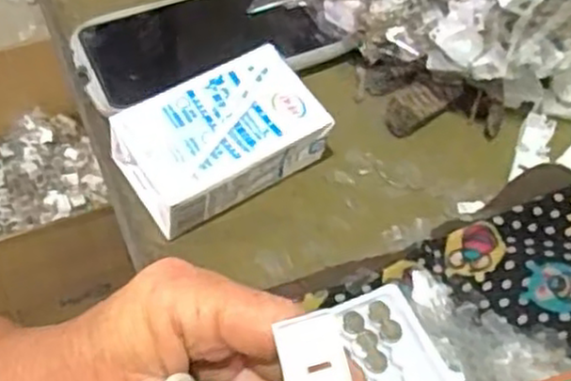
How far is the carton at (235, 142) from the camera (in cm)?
42.3
